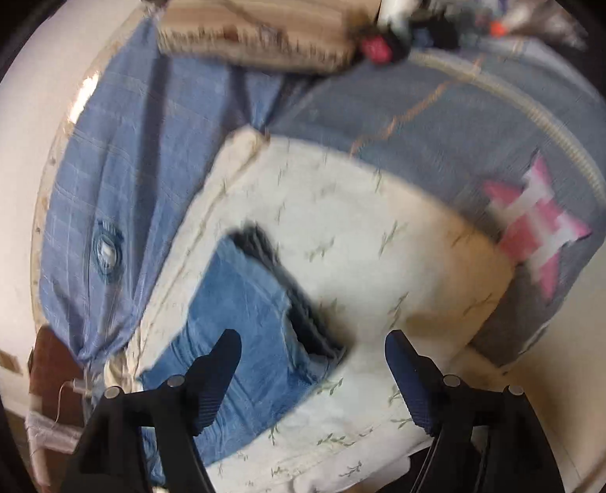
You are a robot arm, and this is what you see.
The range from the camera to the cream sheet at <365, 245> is 0.171 metres.
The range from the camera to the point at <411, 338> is 0.131 metres.
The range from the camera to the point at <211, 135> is 0.387 metres.
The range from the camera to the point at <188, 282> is 0.311 metres.
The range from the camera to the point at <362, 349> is 0.148 metres.
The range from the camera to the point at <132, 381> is 0.470 metres.
